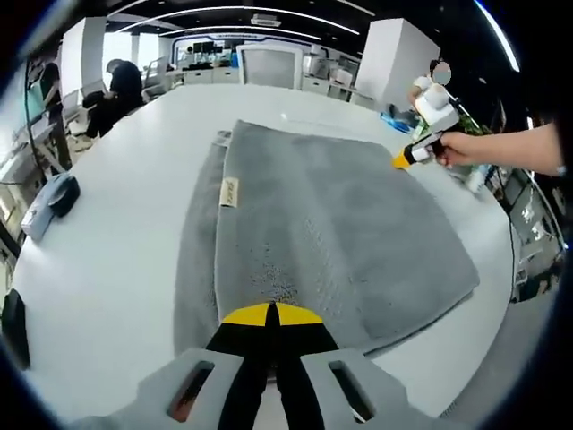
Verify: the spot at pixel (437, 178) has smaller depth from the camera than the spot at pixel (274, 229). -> Nope
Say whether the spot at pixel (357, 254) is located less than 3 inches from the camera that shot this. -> Nope
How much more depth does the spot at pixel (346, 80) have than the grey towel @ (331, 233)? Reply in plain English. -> Roughly 88.9 inches farther from the camera.
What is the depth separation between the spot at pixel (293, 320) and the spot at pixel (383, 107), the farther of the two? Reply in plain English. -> 94.7 inches, approximately.
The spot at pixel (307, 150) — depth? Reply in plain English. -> Close to 10.9 inches.
